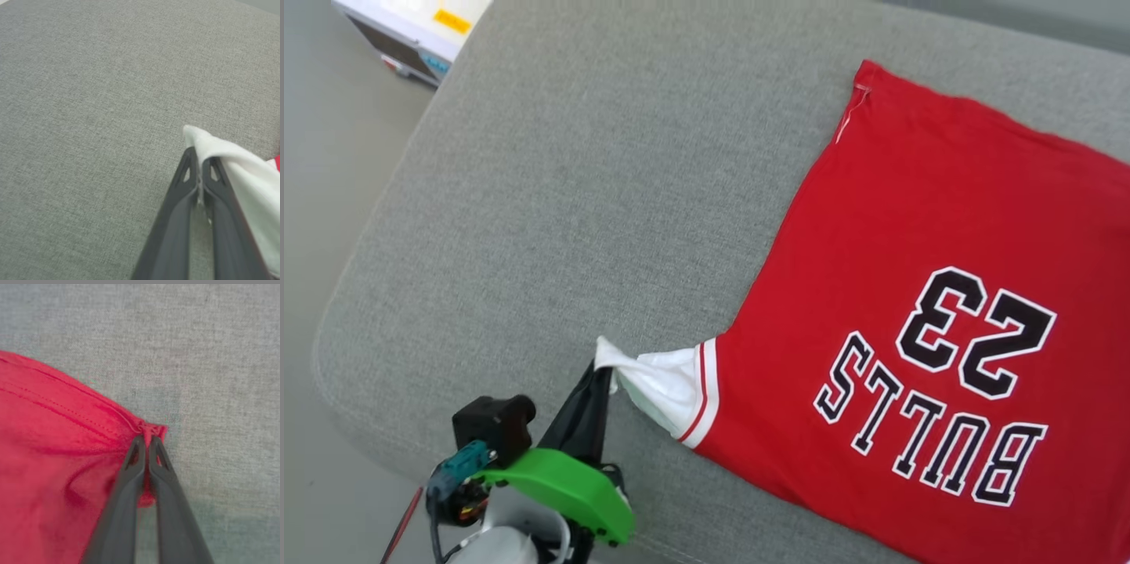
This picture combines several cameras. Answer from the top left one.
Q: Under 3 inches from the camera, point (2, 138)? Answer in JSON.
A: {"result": false}
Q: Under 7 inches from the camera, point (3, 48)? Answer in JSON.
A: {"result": false}
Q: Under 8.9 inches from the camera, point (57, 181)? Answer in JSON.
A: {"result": true}
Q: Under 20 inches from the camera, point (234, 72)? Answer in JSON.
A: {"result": true}
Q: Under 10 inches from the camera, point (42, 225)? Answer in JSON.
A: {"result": true}
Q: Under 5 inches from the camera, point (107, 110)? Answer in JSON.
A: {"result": false}
